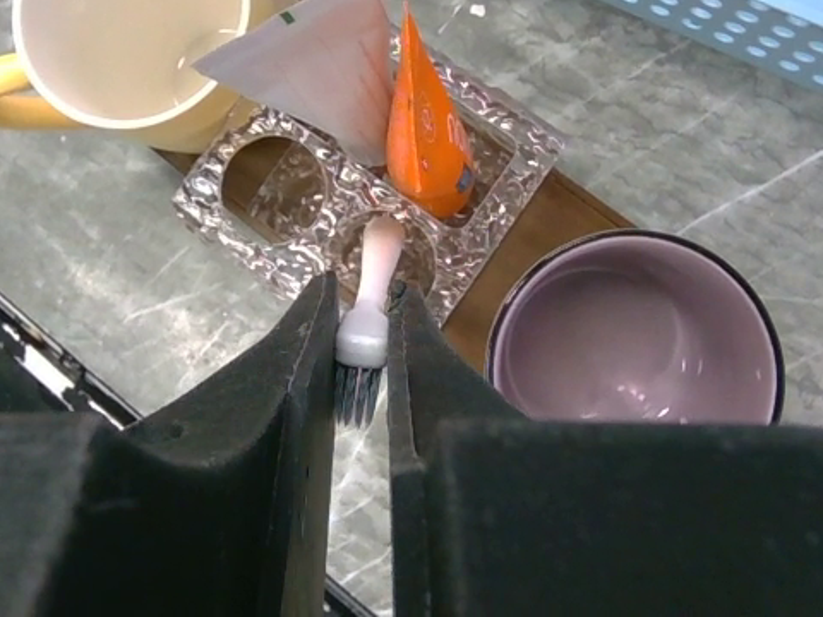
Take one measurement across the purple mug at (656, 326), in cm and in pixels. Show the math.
True size: about 8.4 cm
Endpoints: (495, 322), (776, 329)
Apparent size = sqrt((776 - 495)^2 + (329 - 322)^2) = 281 px
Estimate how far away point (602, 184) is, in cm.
34.4
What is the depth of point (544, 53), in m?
0.35
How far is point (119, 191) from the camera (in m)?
0.37
